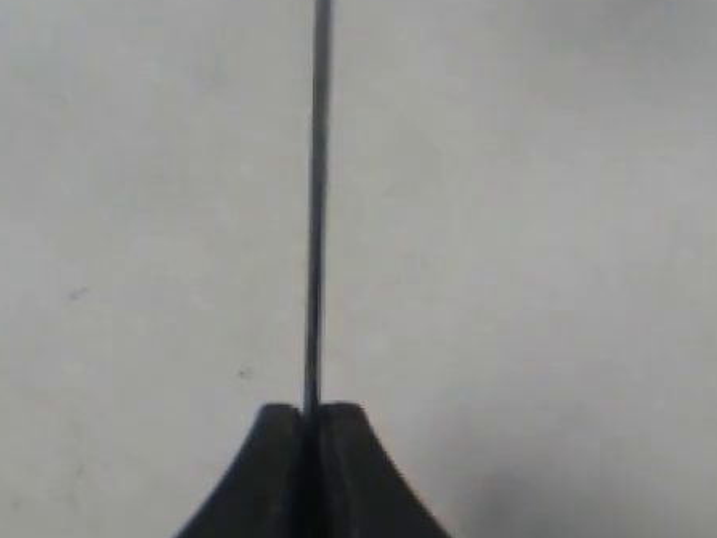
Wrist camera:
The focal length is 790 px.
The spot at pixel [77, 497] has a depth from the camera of 0.178 meters.
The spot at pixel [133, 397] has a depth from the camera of 0.173 meters.
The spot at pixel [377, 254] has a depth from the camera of 0.163 meters.
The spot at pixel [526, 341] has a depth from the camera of 0.164 meters.
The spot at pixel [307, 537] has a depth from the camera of 0.104 meters.
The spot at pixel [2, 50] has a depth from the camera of 0.161 meters.
